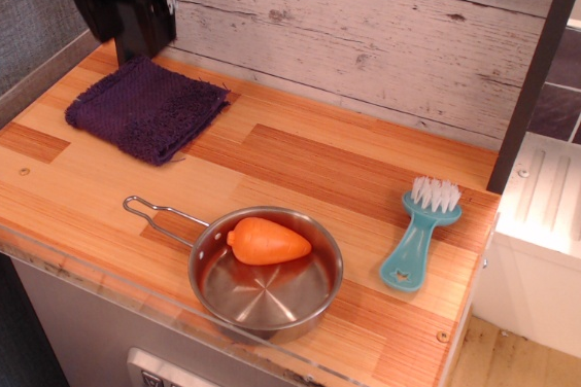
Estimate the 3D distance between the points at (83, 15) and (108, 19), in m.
0.020
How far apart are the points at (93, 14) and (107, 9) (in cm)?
1.6
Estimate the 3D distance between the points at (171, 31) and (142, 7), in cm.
4.1
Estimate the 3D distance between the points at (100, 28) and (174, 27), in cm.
6.5
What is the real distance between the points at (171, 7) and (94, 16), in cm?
7.8
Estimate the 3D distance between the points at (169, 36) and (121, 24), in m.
0.058
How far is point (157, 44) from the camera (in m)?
0.468
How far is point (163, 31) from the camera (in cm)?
47.5
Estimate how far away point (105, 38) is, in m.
0.506
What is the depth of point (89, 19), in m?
0.491
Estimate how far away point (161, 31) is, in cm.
47.3
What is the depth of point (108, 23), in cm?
50.4
